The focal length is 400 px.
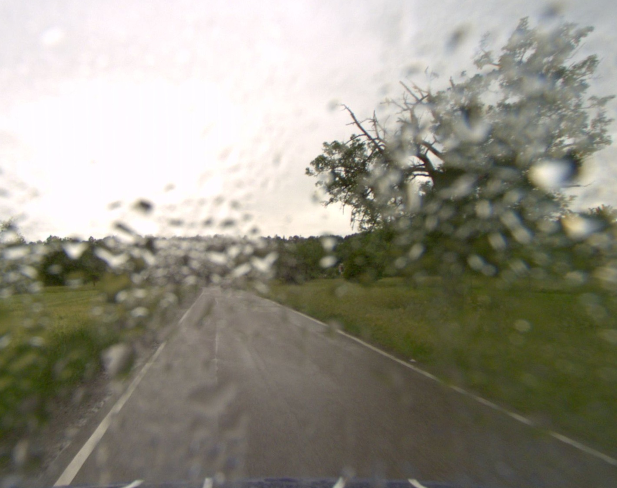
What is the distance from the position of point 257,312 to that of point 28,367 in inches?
420

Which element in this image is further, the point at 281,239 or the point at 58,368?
the point at 281,239

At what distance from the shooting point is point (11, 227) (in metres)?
44.1

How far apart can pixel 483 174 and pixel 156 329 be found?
37.2 feet

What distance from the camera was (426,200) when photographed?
1581 centimetres

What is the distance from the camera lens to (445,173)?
15789 millimetres

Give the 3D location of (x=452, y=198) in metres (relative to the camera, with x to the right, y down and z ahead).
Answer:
(4.55, -1.47, 15.31)

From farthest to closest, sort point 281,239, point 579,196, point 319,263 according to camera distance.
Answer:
point 319,263 → point 281,239 → point 579,196

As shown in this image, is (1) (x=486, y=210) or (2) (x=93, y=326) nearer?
(2) (x=93, y=326)

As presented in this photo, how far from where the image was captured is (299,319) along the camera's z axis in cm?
1287

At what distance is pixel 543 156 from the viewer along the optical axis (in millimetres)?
14935

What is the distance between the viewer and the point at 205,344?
8.65 m

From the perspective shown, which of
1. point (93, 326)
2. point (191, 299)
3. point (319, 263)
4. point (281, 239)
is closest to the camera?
point (93, 326)

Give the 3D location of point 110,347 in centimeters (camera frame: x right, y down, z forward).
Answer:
(-417, 217, 747)

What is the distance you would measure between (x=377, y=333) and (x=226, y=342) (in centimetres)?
370

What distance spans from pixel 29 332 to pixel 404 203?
47.7ft

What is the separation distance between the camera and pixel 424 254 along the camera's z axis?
50.9 feet

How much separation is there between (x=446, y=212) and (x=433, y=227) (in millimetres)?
660

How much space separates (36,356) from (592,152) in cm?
1524

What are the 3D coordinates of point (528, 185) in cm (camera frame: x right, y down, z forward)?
(622, -165, 1409)

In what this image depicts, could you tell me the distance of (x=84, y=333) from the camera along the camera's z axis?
22.3ft

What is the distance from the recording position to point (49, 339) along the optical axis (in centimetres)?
611

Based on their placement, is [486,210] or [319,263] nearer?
[486,210]
